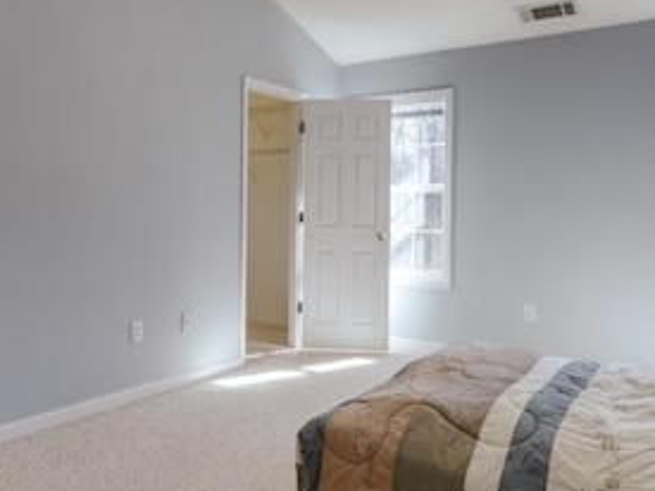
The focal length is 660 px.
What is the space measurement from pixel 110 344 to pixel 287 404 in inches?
42.2

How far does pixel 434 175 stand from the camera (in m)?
5.37

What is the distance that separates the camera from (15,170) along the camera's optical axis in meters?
3.18

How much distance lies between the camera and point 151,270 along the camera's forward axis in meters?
3.99

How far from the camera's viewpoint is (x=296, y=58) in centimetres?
518

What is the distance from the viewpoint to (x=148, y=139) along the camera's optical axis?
12.9 feet

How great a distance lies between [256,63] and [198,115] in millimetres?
748

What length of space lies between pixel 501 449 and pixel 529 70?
11.7ft

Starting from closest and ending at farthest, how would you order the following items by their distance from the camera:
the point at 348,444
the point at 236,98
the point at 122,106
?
the point at 348,444 → the point at 122,106 → the point at 236,98

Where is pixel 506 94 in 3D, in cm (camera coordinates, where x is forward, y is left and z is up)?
(494, -131, 113)

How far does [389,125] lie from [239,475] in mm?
3169

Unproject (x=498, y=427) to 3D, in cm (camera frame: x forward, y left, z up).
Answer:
(202, -50, -53)

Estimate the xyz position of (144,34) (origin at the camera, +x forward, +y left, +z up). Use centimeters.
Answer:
(385, 110, 126)

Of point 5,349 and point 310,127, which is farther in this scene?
point 310,127

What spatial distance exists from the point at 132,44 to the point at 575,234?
321 centimetres

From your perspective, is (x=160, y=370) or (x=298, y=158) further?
(x=298, y=158)

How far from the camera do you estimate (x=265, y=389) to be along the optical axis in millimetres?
4207

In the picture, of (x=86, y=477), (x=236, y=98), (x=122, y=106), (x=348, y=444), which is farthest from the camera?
(x=236, y=98)

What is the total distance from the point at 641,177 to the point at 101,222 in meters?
3.45

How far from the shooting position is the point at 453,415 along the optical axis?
6.88 feet

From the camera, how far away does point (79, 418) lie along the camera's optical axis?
11.6ft

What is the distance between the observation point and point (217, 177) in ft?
14.6

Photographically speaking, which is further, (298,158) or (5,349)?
(298,158)
